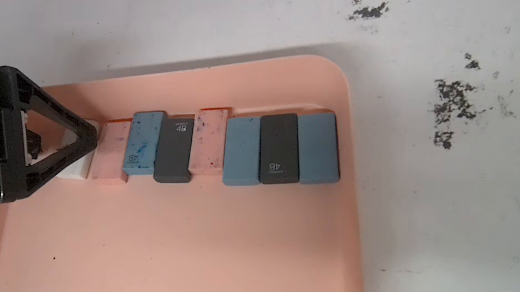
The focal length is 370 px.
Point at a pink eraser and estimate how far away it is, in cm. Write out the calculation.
Location: (210, 122)
Opposite edges: (205, 174), (212, 108)
Span in pixels = sqrt((212 - 205)^2 + (174 - 108)^2) = 66 px
Physical span ≈ 4.7 cm
Depth = focal length * physical span / span in pixels = 370 * 4.7 / 66 = 26.3 cm
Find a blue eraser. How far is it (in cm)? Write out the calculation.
Location: (140, 157)
Opposite edges: (136, 174), (150, 112)
Span in pixels = sqrt((150 - 136)^2 + (174 - 112)^2) = 64 px
Physical span ≈ 4.6 cm
Depth = focal length * physical span / span in pixels = 370 * 4.6 / 64 = 26.6 cm
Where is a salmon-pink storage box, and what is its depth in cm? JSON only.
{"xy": [143, 288], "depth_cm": 25.1}
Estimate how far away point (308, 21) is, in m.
0.288
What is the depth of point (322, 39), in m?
0.281
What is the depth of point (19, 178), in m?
0.200
